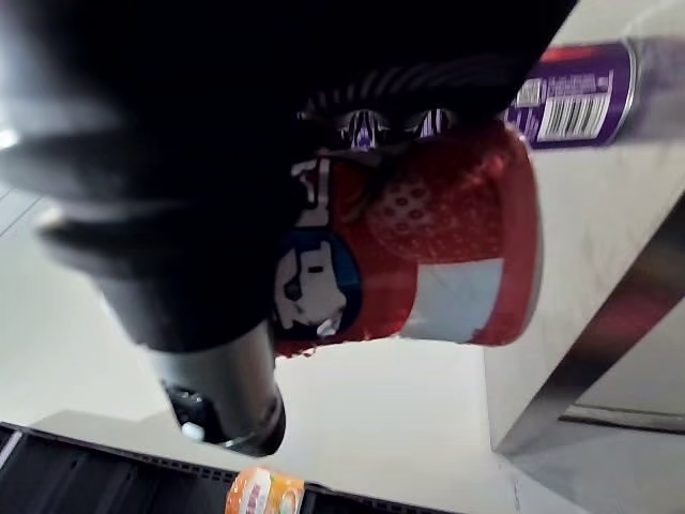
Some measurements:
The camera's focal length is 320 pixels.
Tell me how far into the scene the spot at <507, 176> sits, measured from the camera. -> 7.6 centimetres
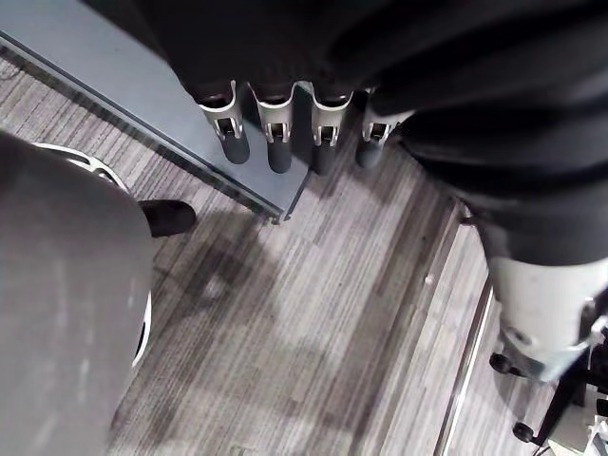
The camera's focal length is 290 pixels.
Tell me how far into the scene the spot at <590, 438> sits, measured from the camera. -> 92.2 centimetres
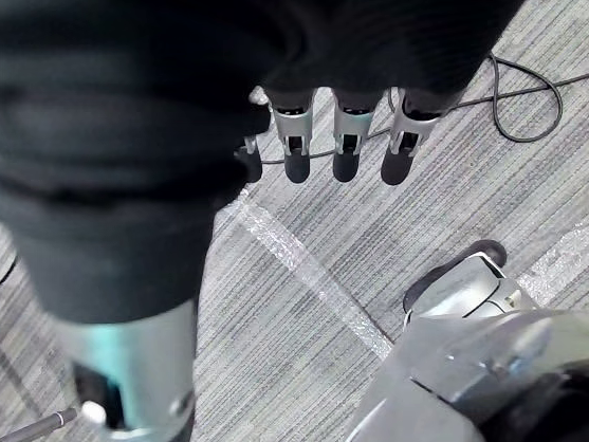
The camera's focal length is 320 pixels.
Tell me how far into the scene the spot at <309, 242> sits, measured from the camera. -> 61.1 centimetres
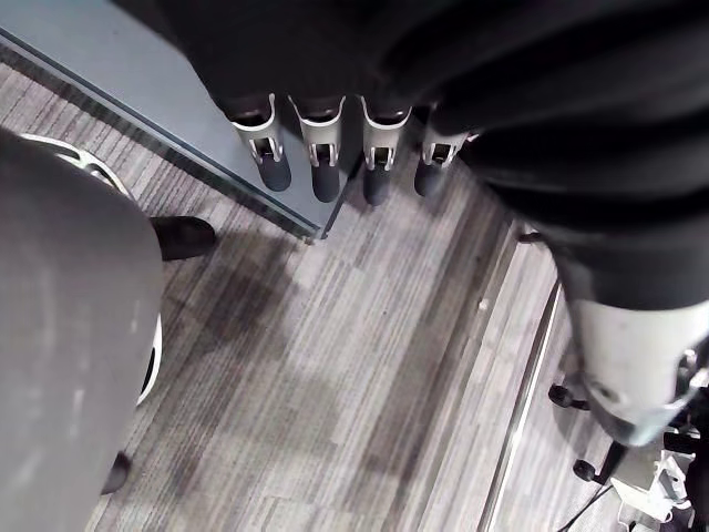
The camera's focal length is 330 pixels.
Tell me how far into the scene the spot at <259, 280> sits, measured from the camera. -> 60.5 centimetres
